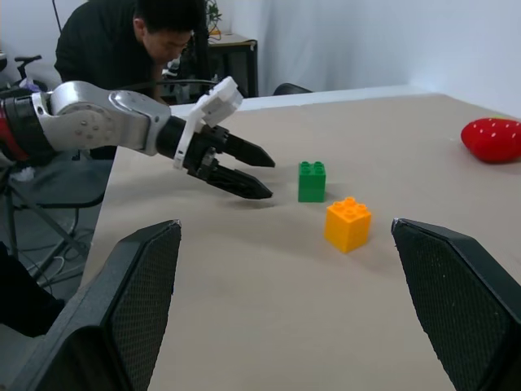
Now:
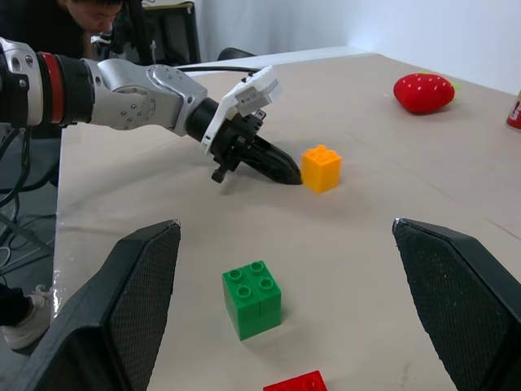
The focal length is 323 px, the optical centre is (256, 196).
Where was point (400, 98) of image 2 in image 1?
[469, 144]
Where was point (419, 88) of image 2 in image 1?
[493, 134]
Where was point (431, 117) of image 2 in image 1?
[506, 168]
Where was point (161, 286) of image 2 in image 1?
on the gripper
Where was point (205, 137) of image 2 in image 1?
moved
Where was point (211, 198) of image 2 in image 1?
[246, 241]
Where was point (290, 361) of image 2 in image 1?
out of view
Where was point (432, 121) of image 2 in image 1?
[508, 172]
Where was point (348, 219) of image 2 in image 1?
[400, 283]
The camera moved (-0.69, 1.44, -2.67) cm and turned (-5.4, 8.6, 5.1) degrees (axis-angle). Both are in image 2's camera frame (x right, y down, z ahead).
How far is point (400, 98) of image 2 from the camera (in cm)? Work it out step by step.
In image 1: (469, 144)
Lens distortion: small
Without the rotation = (469, 144) rotated by (5.4, -8.6, -5.1) degrees = (403, 102)
Parallax in y = 102 − 98 = 4 px, too small to triangulate
Estimated depth ≈ 52.4 cm
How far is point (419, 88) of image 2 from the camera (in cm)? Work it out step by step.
In image 1: (493, 134)
Lens distortion: small
Without the rotation = (493, 134) rotated by (5.4, -8.6, -5.1) degrees = (423, 91)
Parallax in x = 423 − 419 = 4 px, too small to triangulate
Estimated depth ≈ 50.5 cm
